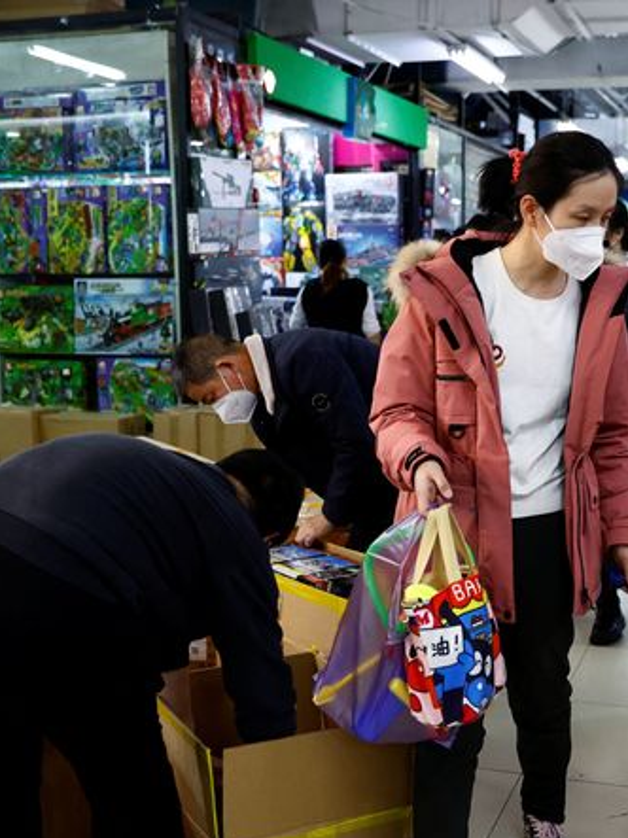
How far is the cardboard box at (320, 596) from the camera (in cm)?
288.9
